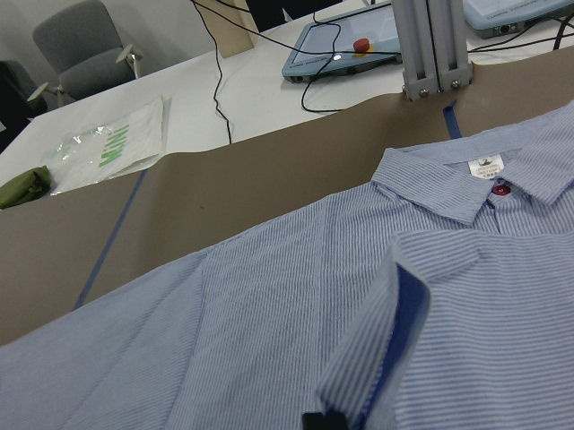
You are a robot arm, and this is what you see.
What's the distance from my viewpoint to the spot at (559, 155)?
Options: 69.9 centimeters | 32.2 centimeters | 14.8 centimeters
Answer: 32.2 centimeters
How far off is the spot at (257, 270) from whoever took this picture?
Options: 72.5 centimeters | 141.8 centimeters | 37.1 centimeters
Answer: 37.1 centimeters
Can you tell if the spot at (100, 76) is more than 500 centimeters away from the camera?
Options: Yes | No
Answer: No
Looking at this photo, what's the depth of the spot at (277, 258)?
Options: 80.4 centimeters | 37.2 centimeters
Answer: 37.2 centimeters
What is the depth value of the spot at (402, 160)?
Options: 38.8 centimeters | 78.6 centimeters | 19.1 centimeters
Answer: 38.8 centimeters
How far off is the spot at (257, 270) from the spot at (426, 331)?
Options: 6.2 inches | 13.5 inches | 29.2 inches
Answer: 6.2 inches
